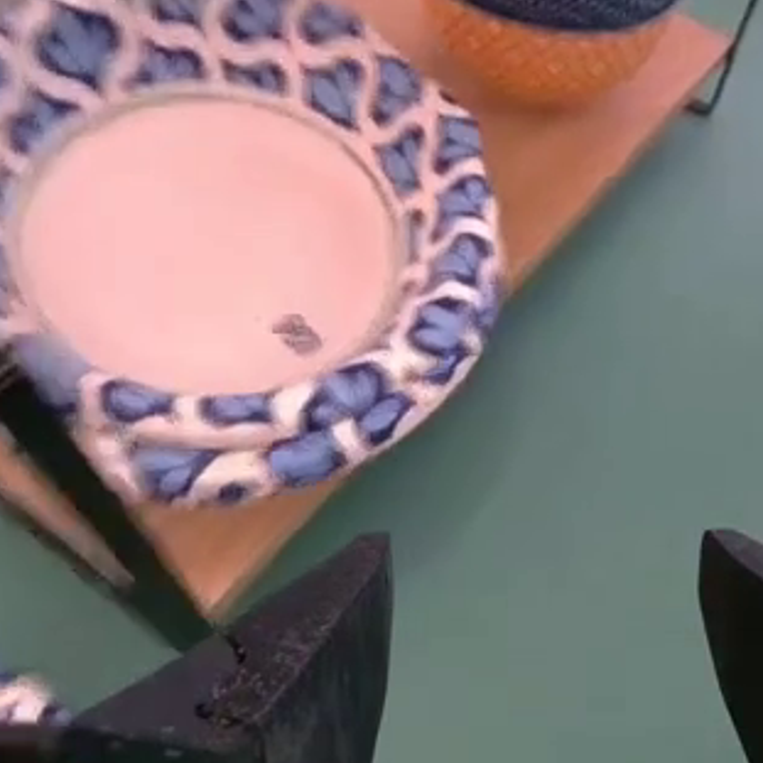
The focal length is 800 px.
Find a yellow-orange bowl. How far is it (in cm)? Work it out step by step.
Pixel: (548, 67)
Edges: (437, 37), (641, 65)
Apparent size = √((641 − 437)² + (65 − 37)²) = 206 px
Physical size ≈ 9.4 cm
Distance = focal length × physical size / apparent size = 800 × 9.4 / 206 = 36.5 cm
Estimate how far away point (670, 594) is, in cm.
31.3
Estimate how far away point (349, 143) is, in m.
0.303
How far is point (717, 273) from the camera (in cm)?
41.2
